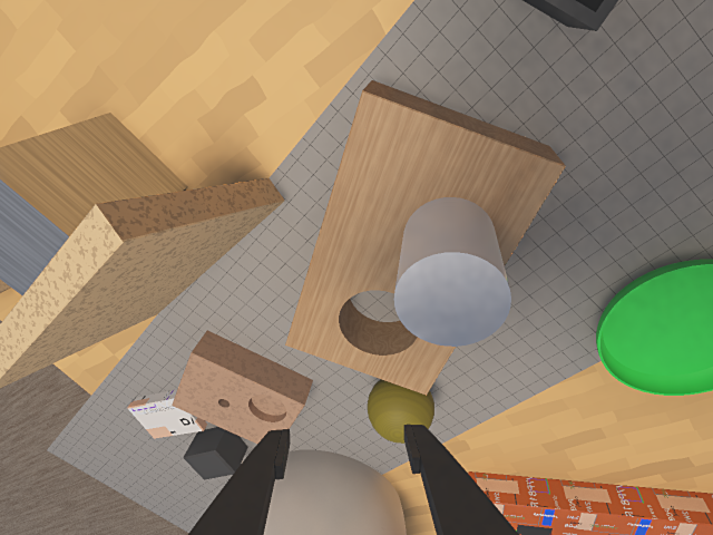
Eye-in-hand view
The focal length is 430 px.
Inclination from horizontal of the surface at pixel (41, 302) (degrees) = 18°
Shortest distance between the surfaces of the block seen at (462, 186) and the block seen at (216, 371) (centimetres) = 4.9 centimetres
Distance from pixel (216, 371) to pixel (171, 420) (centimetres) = 9.3 centimetres
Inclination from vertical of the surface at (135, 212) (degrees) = 0°
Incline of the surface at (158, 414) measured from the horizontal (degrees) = 0°
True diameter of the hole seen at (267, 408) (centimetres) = 2.7 centimetres
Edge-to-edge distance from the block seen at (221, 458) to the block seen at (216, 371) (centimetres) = 2.5 centimetres
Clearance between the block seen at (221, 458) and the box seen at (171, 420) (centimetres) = 0.8 centimetres
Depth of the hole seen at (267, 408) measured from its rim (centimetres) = 0.6 centimetres
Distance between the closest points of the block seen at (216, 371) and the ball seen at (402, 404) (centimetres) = 4.2 centimetres
